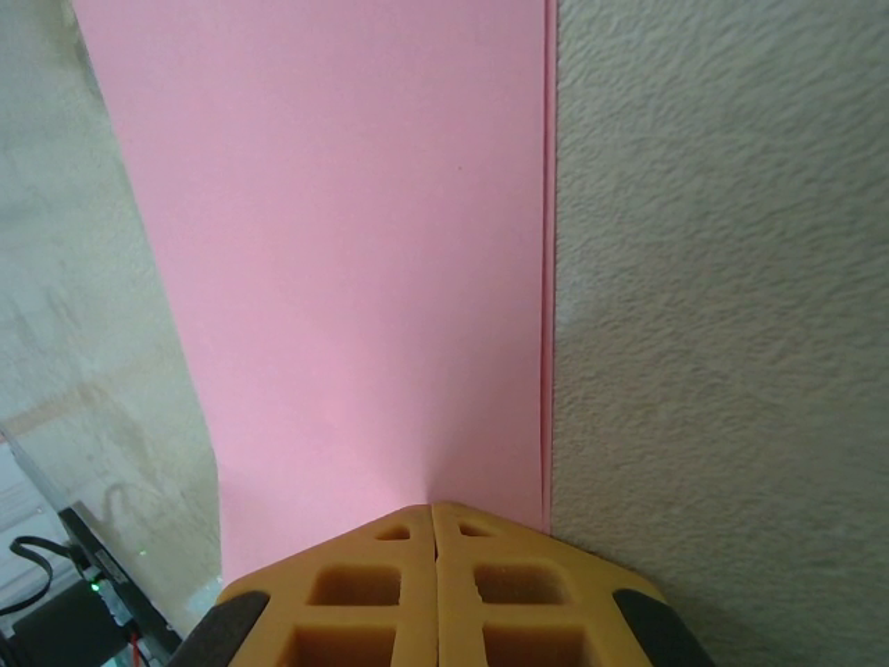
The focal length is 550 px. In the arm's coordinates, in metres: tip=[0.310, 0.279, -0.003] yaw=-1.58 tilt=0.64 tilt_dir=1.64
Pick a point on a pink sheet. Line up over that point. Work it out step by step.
Pink sheet: at (338, 160)
Spot straight below the gripper: (445, 527)
Error right in the image: about -0.016 m
Error up in the image: about 0.060 m
Image right, in the arm's axes = (cos(yaw), sin(yaw)) = (cos(-1.58), sin(-1.58)) = (-0.009, -1.000)
Image up, in the arm's axes = (-sin(yaw), cos(yaw)) = (1.000, -0.009)
Move = error right * image right + error up * image up = -0.016 * (-0.009, -1.000) + 0.060 * (1.000, -0.009) = (0.060, 0.015) m
Target = tip + move = (0.310, 0.279) + (0.060, 0.015) = (0.370, 0.294) m
Distance to move = sqrt(0.060^2 + 0.015^2) = 0.062 m
Lined up to begin with (within 0.02 m)? 0.062 >= 0.02, so no
